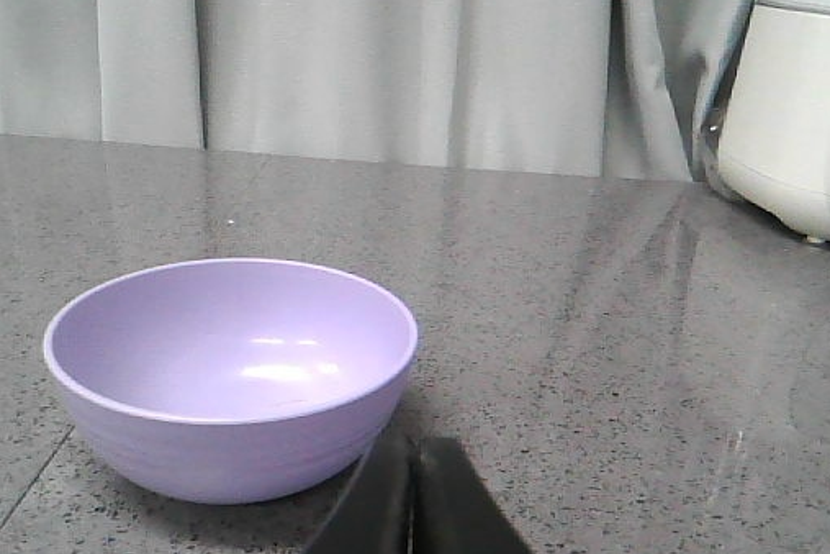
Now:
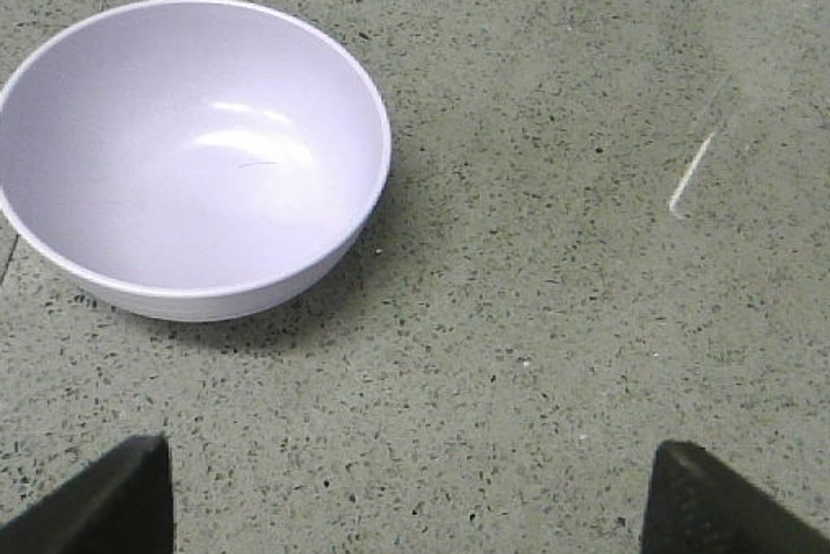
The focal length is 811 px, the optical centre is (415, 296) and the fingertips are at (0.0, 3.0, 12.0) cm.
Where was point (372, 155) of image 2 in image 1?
[398, 340]
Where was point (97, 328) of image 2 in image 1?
[115, 533]
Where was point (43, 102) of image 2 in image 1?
[101, 322]
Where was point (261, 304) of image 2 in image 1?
[297, 464]
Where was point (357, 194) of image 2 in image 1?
[386, 362]
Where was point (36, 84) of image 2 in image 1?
[98, 308]
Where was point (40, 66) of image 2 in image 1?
[103, 295]
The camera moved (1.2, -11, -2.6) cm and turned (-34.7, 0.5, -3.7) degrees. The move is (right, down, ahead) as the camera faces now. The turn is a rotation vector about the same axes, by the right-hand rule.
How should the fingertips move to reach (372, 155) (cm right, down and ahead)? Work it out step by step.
Same point in image 1: (398, 340)
Lens distortion: small
With the camera's turn undone = (398, 340) rotated by (34.7, -0.5, 3.7) degrees = (402, -204)
Shift in y = -204 − 155 = -359 px
Pixels from centre = -204 − 296 = -500 px
Depth = (focal length × move down − pixels from centre × move ahead) / shift = (811 × (-11) − (-500) × (-2.6)) / (-359) = (-8921 − 1300) / (-359) = -10221 / (-359) = 28.5 cm
Right of the camera = (x − centre x) × depth / focal length = (372 − 415) × 28.5 / 811 = -1.5 cm
Down from the camera = (y − centre y) × depth / focal length = (155 − 296) × 28.5 / 811 = -5.0 cm
From the fingertips = (right, down, depth) − fingertips = (-1.5, -5.0, 28.5) − (0.0, 3.0, 12.0) = (-1.5, -8.0, 16.5) cm
Between the fingers? no
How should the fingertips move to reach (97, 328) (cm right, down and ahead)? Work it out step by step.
Same point in image 1: (115, 533)
Lens distortion: small
With the camera's turn undone = (115, 533) rotated by (34.7, -0.5, 3.7) degrees = (103, 5)
Shift in y = 5 − 328 = -323 px
Pixels from centre = 5 − 296 = -291 px
Depth = (focal length × move down − pixels from centre × move ahead) / shift = (811 × (-11) − (-291) × (-2.6)) / (-323) = (-8921 − 756.6) / (-323) = -9677.6 / (-323) = 30.0 cm
Right of the camera = (x − centre x) × depth / focal length = (97 − 415) × 30.0 / 811 = -11.8 cm
Down from the camera = (y − centre y) × depth / focal length = (328 − 296) × 30.0 / 811 = 1.2 cm
From the fingertips = (right, down, depth) − fingertips = (-11.8, 1.2, 30.0) − (0.0, 3.0, 12.0) = (-11.8, -1.8, 18.0) cm
Between the fingers? no
